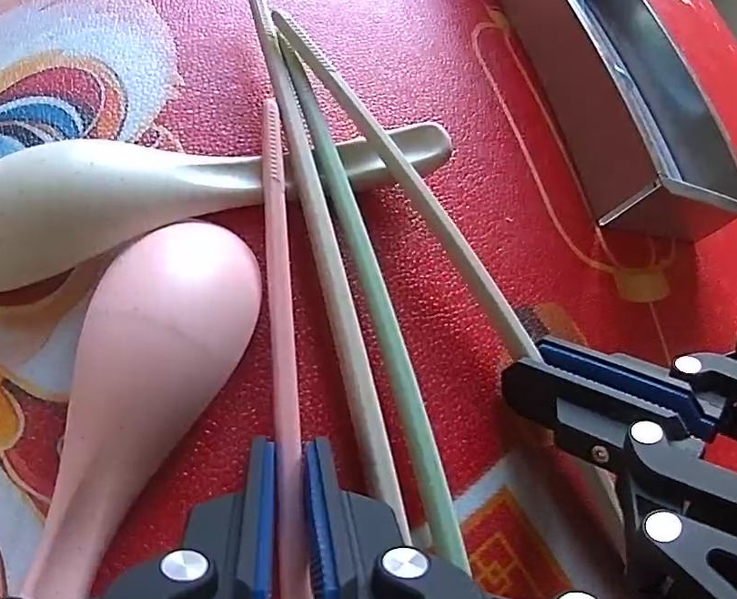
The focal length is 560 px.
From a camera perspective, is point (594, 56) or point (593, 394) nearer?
point (593, 394)

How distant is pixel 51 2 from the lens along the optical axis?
151mm

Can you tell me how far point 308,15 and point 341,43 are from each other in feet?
0.058

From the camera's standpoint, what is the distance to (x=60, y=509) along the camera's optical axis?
3.82 inches

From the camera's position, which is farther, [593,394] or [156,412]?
[593,394]

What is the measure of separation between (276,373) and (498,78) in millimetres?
169

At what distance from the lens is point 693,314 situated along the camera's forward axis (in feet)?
0.744

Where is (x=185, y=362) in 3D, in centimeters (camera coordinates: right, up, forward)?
(-3.8, -1.3, 11.2)

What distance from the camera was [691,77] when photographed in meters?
0.242

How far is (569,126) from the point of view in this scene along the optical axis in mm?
224

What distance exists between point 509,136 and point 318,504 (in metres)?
0.168

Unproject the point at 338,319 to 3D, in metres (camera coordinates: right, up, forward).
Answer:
(-0.008, -0.005, 0.140)

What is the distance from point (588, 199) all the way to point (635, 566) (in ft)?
0.520

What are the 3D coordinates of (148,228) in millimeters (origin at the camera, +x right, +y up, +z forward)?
(-52, 18, 126)

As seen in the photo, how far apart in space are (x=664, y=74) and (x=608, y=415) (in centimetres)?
22.1

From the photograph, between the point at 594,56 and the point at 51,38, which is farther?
the point at 594,56

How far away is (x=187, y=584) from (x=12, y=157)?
0.354 feet

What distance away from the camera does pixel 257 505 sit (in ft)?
0.294

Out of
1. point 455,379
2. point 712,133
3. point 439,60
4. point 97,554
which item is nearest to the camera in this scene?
point 97,554

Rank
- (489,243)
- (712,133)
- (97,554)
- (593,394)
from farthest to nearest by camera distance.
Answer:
(712,133) > (489,243) > (593,394) > (97,554)

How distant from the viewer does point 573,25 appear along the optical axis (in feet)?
0.686

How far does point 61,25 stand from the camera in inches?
5.87

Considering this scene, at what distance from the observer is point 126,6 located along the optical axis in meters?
0.163
